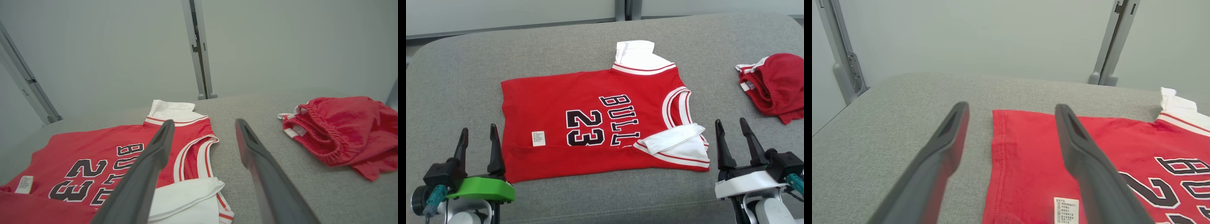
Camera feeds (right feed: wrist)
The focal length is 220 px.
Between point (1046, 70) and point (1190, 198), which is at greater depth?
Answer:
point (1046, 70)
camera to point (905, 154) distance pls
Answer:
28.9 centimeters
Depth of point (852, 66) from the viewer?
Answer:
87.2 centimeters
How far is point (865, 48) beyond point (1208, 188) as seen from the camera?
Answer:
56.8 centimeters
